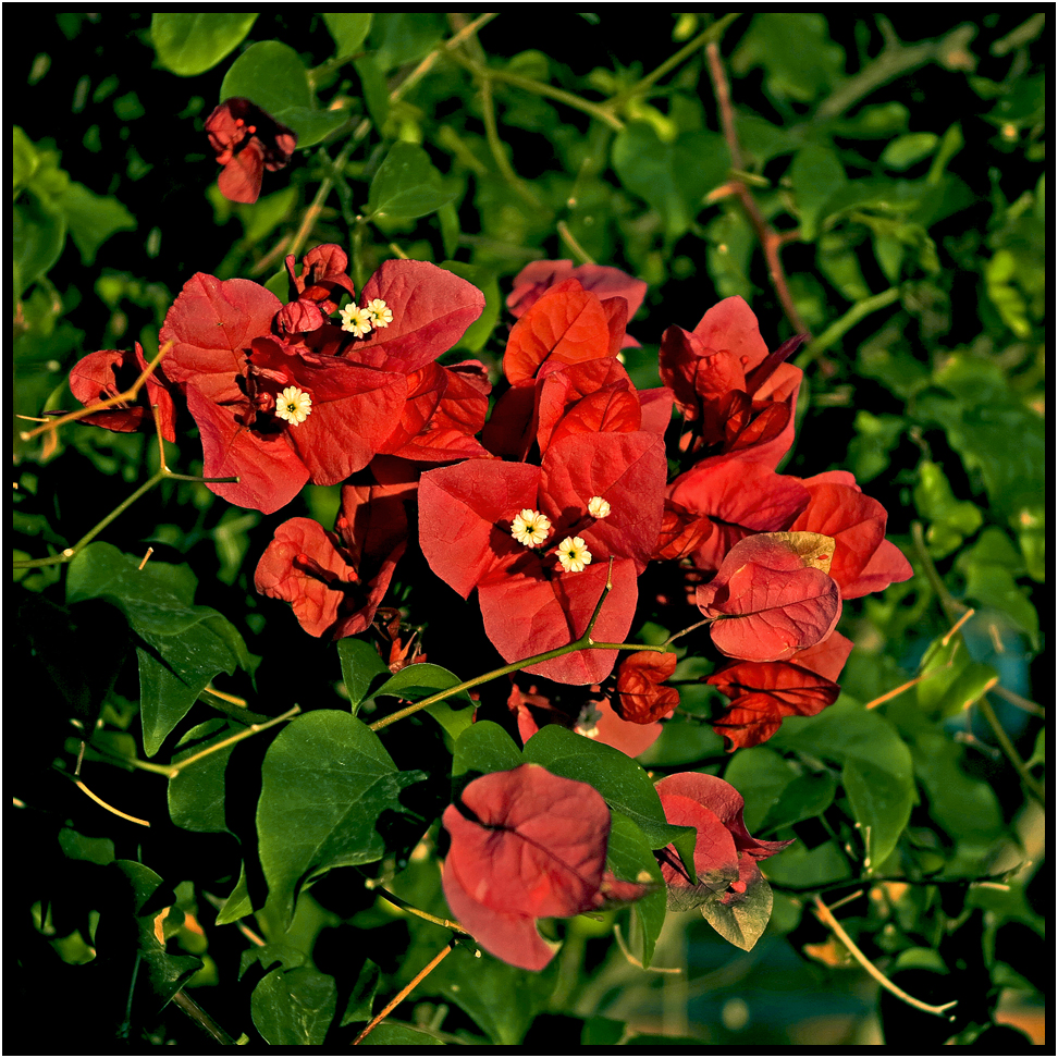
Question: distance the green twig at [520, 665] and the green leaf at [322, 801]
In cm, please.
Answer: 5.3 cm

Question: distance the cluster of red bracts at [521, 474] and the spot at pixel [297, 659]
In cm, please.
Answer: 8.9 cm

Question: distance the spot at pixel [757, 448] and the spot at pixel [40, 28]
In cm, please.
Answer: 28.8 cm

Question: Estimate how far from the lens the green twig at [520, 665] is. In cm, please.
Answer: 25.6 cm

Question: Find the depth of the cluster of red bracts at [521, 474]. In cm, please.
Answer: 27.2 cm

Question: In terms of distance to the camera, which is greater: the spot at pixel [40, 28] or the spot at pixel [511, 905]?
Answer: the spot at pixel [40, 28]

